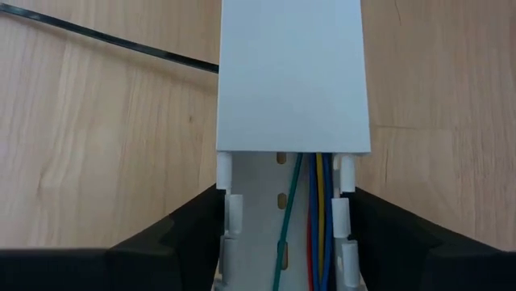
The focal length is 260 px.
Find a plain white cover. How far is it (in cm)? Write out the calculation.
Position in the image: (293, 94)
Endpoints: (219, 76), (364, 76)
Span in the image = 364 − 219 = 145 px
Actual span ≈ 4.9 cm
Distance from the camera = focal length × actual span ÷ span in the image = 260 × 4.9 ÷ 145 = 8.8 cm
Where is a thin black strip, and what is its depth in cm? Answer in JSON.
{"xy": [194, 63], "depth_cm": 14.2}
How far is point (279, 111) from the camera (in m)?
0.09
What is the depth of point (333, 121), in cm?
8.5
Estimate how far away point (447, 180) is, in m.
0.13
